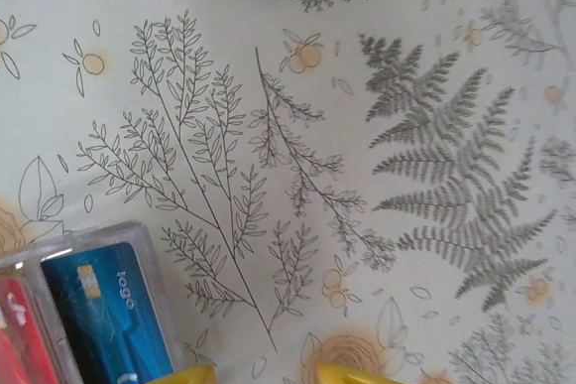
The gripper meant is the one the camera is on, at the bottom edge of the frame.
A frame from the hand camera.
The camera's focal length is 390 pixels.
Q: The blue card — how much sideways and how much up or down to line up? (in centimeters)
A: 5.4 centimeters to the left and 0.5 centimeters up should do it.
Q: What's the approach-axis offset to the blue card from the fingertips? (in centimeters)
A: Roughly 3.6 centimeters ahead of the tips.
